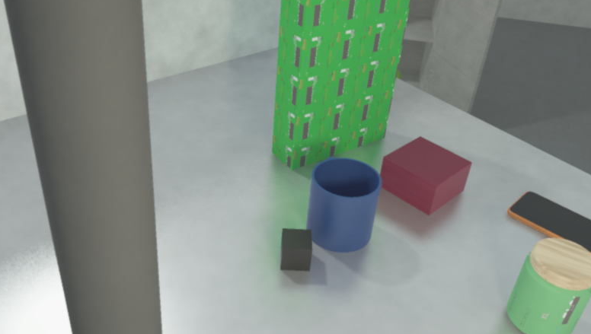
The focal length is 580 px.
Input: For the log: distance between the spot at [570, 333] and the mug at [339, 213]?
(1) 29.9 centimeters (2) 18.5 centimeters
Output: 1
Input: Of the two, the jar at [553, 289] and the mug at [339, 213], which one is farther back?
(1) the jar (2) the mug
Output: 2
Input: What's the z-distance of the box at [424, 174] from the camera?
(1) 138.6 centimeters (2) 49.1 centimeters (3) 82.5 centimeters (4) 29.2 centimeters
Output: 3
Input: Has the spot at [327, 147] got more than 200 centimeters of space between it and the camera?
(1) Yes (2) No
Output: 2
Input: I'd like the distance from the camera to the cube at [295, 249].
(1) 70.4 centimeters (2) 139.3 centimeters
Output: 1
